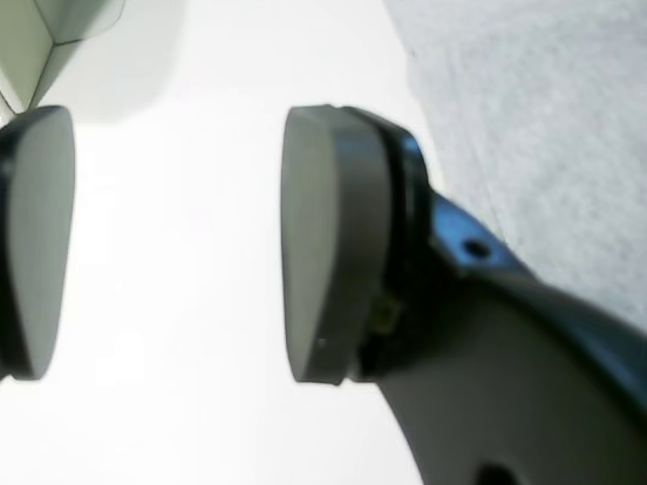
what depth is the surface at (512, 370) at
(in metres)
Roughly 0.077 metres
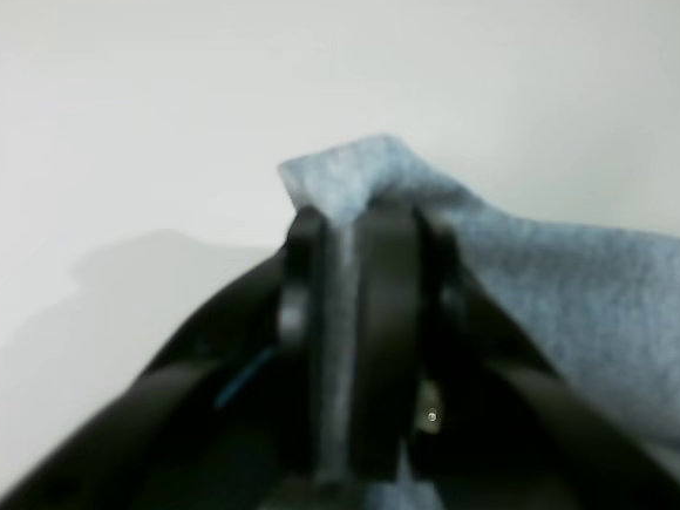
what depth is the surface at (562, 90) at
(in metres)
Roughly 0.224 metres
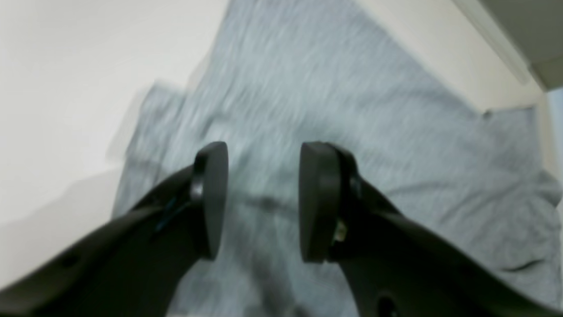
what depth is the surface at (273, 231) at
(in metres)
Roughly 0.181 metres
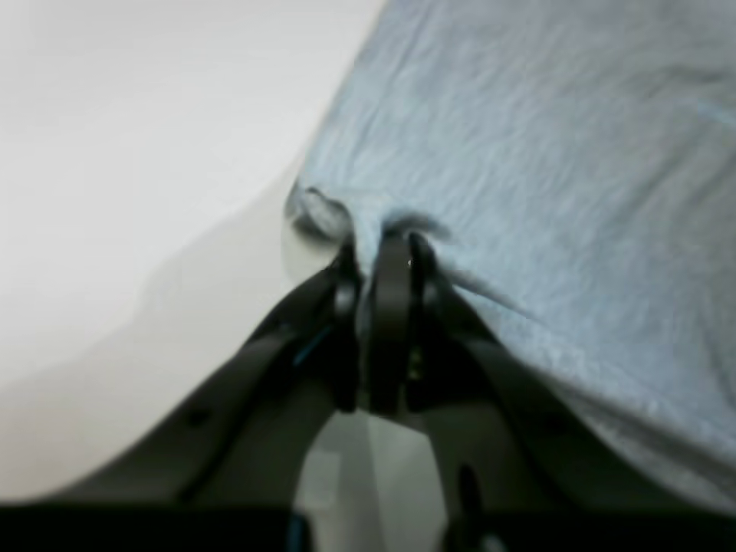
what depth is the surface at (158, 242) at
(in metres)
Roughly 0.147 metres
